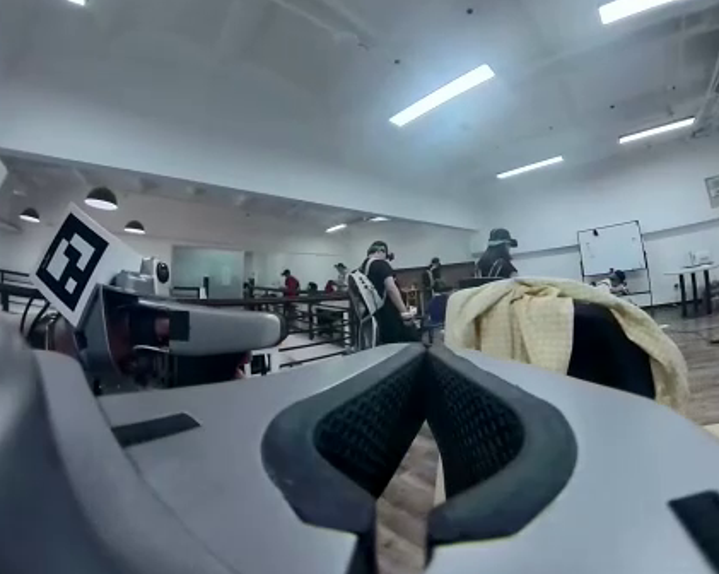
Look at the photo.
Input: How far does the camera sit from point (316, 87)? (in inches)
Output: 115.0
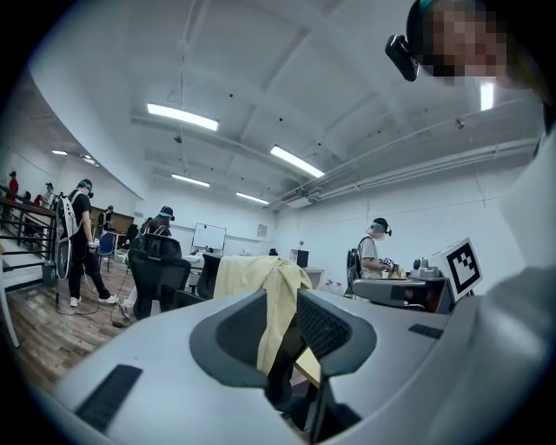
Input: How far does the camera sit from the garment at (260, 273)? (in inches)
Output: 11.5
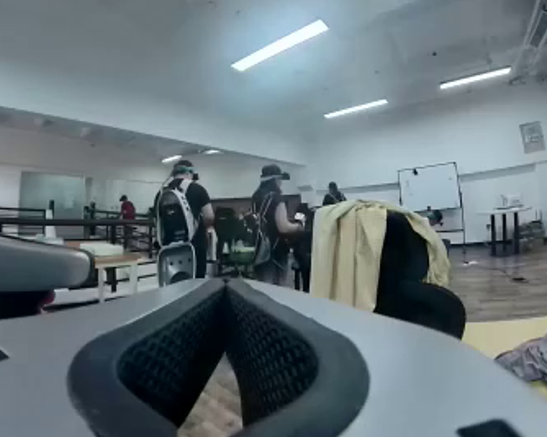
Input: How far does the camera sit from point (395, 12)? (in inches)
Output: 103.0
